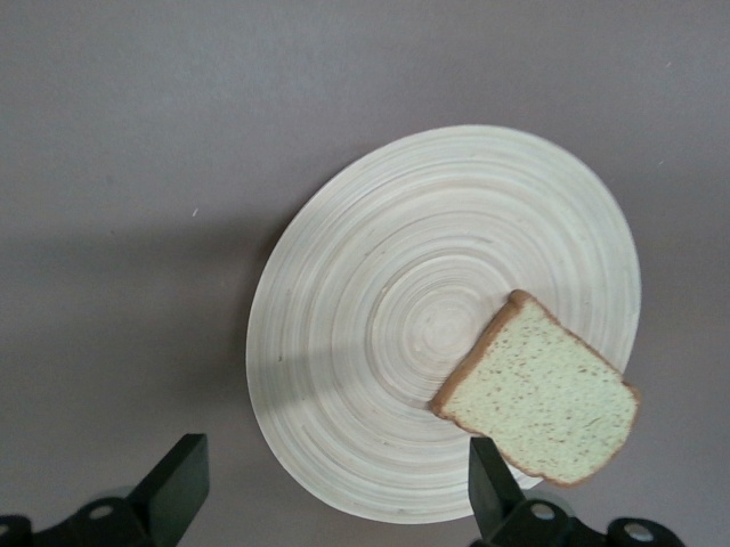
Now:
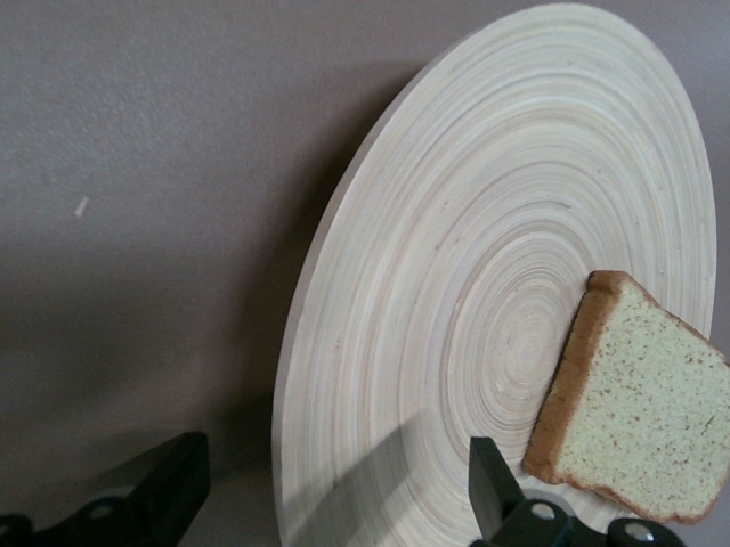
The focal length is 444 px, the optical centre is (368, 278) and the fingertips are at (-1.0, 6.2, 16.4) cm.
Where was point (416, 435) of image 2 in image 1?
[343, 357]
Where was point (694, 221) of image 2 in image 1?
[617, 267]
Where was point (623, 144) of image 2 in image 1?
[541, 204]
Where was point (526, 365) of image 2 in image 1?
[443, 340]
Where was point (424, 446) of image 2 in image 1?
[349, 364]
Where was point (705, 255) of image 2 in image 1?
[629, 296]
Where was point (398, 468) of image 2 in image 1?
[327, 370]
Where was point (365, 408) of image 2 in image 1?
[306, 330]
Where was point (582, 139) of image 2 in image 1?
[499, 199]
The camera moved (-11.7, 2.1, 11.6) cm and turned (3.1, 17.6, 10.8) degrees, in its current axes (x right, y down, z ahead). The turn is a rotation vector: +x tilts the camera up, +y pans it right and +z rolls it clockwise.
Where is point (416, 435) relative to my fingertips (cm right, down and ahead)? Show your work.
In image 1: (343, 357)
Lens distortion: small
Corrected for the turn = (343, 357) rotated by (-3.1, -17.6, -10.8) degrees = (218, 405)
Disparity in x = 218 − 416 = -198 px
Pixels from centre = 218 − 368 = -150 px
Depth = (focal length × move right − pixels from centre × move ahead) ÷ disparity = (444 × (-11.7) − (-150) × 11.6) ÷ (-198) = (-5194.8 − (-1740)) ÷ (-198) = -3454.8 ÷ (-198) = 17.4 cm
Right of the camera = (x − centre x) × depth ÷ focal length = (416 − 368) × 17.4 ÷ 444 = 1.9 cm
Down from the camera = (y − centre y) × depth ÷ focal length = (435 − 278) × 17.4 ÷ 444 = 6.2 cm
Offset = (right, down, depth) − fingertips = (1.9, 6.2, 17.4) − (-1.0, 6.2, 16.4) = (2.9, 0.0, 1.0) cm
Is that point where the fingertips would close? maybe
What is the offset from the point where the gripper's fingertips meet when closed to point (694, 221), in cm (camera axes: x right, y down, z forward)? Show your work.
In image 1: (617, 267)
Lens distortion: small
Corrected for the turn = (617, 267) rotated by (-3.1, -17.6, -10.8) degrees = (457, 262)
Disparity in x = 457 − 694 = -237 px
Pixels from centre = 457 − 368 = 89 px
Depth = (focal length × move right − pixels from centre × move ahead) ÷ disparity = (444 × (-11.7) − 89 × 11.6) ÷ (-237) = (-5194.8 − 1032.4) ÷ (-237) = -6227.2 ÷ (-237) = 26.3 cm
Right of the camera ≈ 19.6 cm
Down from the camera ≈ -3.4 cm
Offset = (right, down, depth) − fingertips = (19.6, -3.4, 26.3) − (-1.0, 6.2, 16.4) = (20.6, -9.6, 9.9) cm
Is that point where the fingertips would close? no
